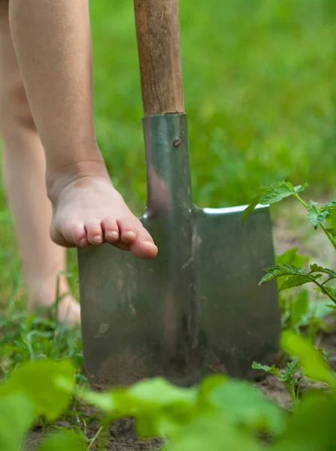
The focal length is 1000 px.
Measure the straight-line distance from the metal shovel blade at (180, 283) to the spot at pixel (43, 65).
26.8 cm.
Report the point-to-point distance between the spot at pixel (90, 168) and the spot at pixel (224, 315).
21.6 cm.
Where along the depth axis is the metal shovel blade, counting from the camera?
105.9 cm.
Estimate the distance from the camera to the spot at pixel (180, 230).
106.4 cm.
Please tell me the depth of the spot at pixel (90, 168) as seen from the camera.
107.0 cm.
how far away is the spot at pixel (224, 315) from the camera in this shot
108.7 cm.
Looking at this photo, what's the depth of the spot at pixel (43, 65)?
102.9 cm.
